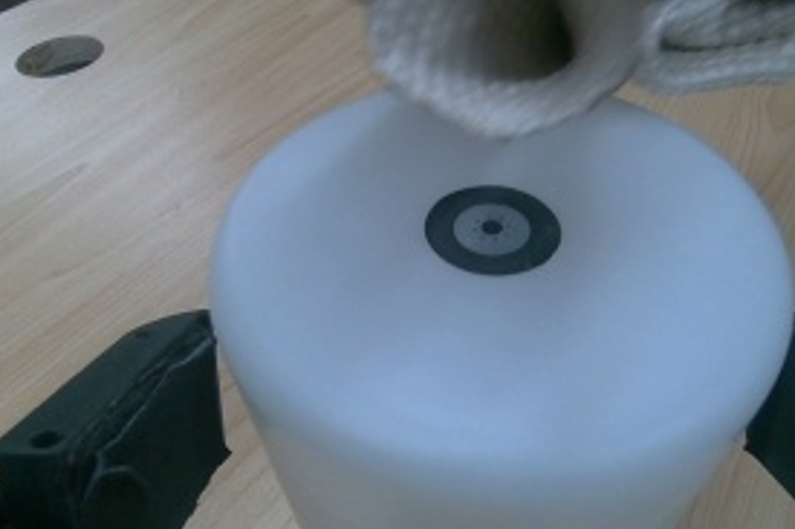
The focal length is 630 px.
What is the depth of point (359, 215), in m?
0.079
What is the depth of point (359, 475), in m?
0.064
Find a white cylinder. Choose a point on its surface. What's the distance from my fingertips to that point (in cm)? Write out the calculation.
Where the fingertips would meet: pixel (473, 339), depth: about 11.2 cm
White cylinder: pixel (504, 383), depth: about 6.3 cm
Ahead = object depth - fingertip depth = 6.3 - 11.2 = -4.9 cm
Right of the fingertips: about -0.2 cm
Down from the fingertips: about 0.1 cm
Distance = sqrt(ahead^2 + right^2 + down^2) = sqrt((-4.9)^2 + (-0.2)^2 + 0.1^2) = 4.9 cm
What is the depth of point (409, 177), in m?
0.083
